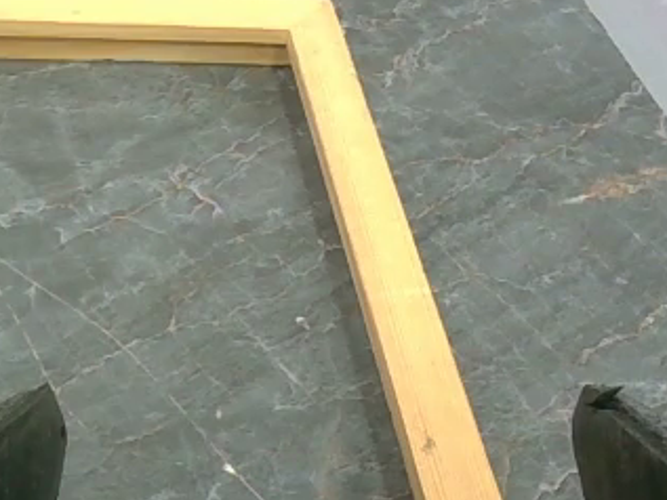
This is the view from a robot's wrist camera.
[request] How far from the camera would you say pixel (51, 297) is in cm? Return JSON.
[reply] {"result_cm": 25.6}
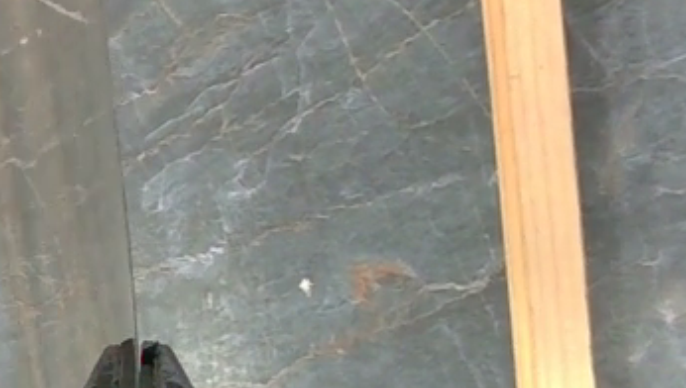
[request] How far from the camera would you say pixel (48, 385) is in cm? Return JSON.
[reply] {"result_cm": 29.5}
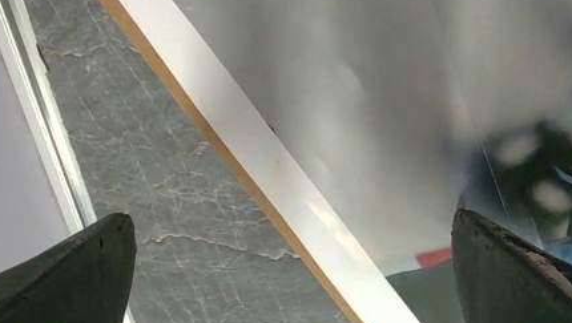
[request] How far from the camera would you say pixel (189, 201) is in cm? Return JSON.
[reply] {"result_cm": 19.5}
